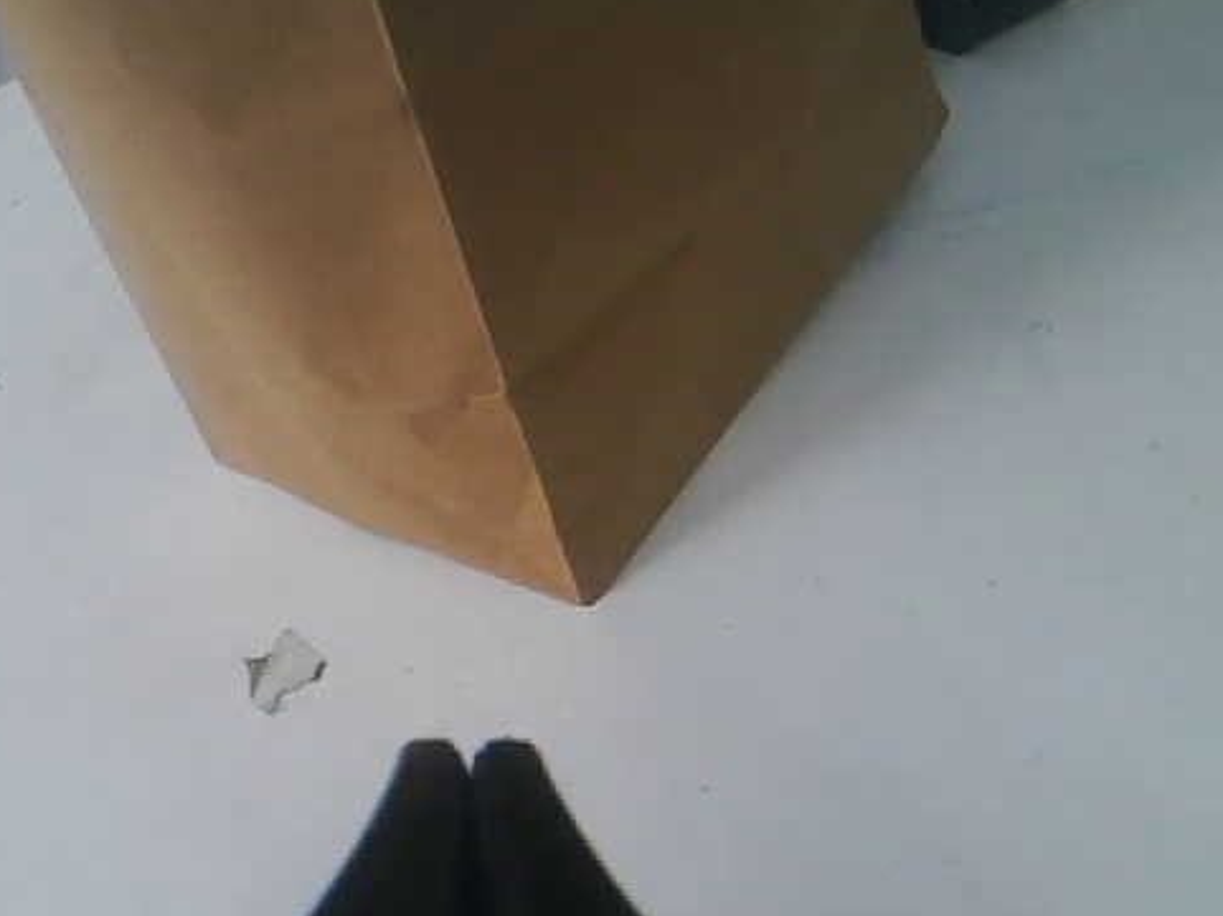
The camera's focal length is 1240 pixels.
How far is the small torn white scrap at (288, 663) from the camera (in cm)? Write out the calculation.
Physical size ≈ 1.9 cm
Edges: (249, 694), (310, 647)
Apparent size = √((310 − 249)² + (694 − 647)²) = 77 px
Depth = focal length × physical size / apparent size = 1240 × 1.9 / 77 = 30.6 cm
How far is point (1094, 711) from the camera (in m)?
0.259
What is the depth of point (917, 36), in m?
0.355
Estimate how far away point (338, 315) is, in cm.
27.1
